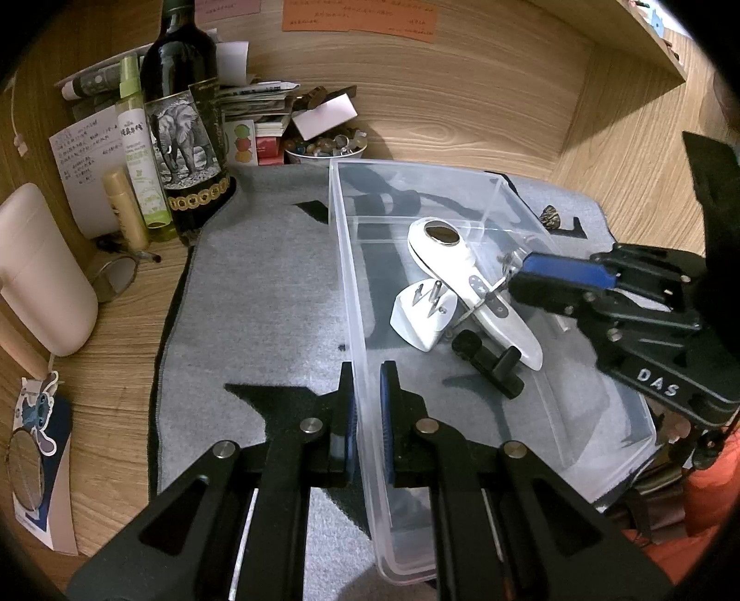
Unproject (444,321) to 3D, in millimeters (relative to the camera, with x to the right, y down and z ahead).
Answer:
(46, 14, 172)

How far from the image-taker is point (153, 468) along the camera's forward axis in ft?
0.382

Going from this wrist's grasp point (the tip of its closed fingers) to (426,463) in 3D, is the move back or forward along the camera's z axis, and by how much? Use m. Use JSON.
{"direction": "back", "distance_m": 0.064}

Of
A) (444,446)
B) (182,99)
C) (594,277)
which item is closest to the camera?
(444,446)

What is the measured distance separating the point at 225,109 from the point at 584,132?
57.9 centimetres

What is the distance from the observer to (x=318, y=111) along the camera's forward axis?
0.912 feet

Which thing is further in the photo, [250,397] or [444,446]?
[250,397]

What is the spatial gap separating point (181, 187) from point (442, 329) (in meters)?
0.239

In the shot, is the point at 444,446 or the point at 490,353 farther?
the point at 490,353

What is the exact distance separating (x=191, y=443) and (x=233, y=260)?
0.155m

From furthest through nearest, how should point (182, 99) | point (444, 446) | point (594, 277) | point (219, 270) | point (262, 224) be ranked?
1. point (262, 224)
2. point (219, 270)
3. point (182, 99)
4. point (594, 277)
5. point (444, 446)

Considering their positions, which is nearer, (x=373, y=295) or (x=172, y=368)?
(x=172, y=368)

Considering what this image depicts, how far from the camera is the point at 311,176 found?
0.958ft

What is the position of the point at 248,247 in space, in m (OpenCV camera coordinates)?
(-0.110, -0.047, 0.237)

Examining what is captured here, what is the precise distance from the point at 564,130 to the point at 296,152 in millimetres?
506

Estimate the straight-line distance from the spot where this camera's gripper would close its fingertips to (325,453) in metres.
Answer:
0.063

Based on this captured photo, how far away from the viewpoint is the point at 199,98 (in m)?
0.149

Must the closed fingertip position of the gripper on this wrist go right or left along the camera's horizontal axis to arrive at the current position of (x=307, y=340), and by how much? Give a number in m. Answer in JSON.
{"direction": "left", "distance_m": 0.043}

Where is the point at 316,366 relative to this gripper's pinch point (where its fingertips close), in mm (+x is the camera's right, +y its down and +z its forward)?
(-35, 9, 47)

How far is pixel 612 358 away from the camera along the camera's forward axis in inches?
3.25

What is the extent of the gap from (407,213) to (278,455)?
0.227 metres

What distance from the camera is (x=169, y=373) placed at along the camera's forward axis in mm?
157

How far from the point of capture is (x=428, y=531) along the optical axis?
4.58 inches

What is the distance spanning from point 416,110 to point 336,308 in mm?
342

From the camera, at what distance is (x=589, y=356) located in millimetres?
202

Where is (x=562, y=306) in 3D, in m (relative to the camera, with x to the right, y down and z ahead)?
(0.094, 0.004, 0.117)

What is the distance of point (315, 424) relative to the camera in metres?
0.076
